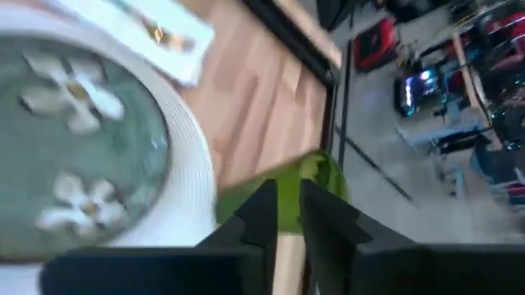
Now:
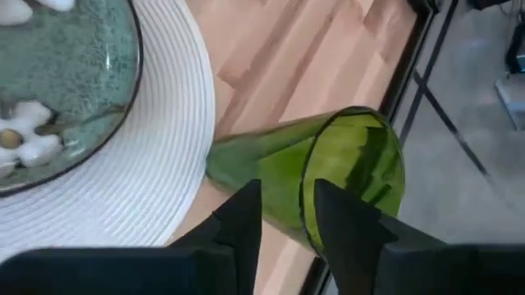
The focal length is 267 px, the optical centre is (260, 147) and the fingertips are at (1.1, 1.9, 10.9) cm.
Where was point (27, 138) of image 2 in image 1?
[101, 207]
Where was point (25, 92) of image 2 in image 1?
[98, 175]
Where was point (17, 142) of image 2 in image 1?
[96, 210]
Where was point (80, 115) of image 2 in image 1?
[135, 187]
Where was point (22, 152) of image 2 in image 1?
[100, 216]
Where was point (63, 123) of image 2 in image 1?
[124, 193]
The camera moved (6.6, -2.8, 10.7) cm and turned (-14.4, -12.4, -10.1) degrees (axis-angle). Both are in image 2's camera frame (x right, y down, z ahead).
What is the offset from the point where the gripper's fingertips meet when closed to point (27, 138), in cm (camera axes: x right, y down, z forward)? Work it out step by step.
Match in image 1: (101, 207)
Lens distortion: small
With the camera's turn undone = (101, 207) rotated by (14.4, 12.4, 10.1) degrees = (171, 116)
Shift in x = 171 - 27 = 144 px
Pixels from centre = 171 - 260 = -89 px
Depth = (focal length · move right - pixels from centre · move ahead) / shift = (267 · 6.6 - (-89) · 10.7) / 144 = (1762.2 - (-952.3)) / 144 = 2714.5 / 144 = 18.9 cm
Right of the camera ≈ -16.7 cm
Down from the camera ≈ -0.6 cm
Offset = (right, down, depth) - fingertips = (-16.7, -0.6, 18.9) - (1.1, 1.9, 10.9) = (-17.8, -2.5, 8.0) cm
Between the fingers? no
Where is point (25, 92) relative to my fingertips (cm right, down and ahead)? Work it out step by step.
Match in image 1: (98, 175)
Lens distortion: small
With the camera's turn undone = (98, 175) rotated by (14.4, 12.4, 10.1) degrees = (170, 86)
Shift in x = 170 - 25 = 145 px
Pixels from centre = 170 - 260 = -90 px
Depth = (focal length · move right - pixels from centre · move ahead) / shift = (267 · 6.6 - (-90) · 10.7) / 145 = (1762.2 - (-963)) / 145 = 2725.2 / 145 = 18.8 cm
Right of the camera ≈ -16.7 cm
Down from the camera ≈ -4.0 cm
Offset = (right, down, depth) - fingertips = (-16.7, -4.0, 18.8) - (1.1, 1.9, 10.9) = (-17.8, -5.9, 7.9) cm
Between the fingers? no
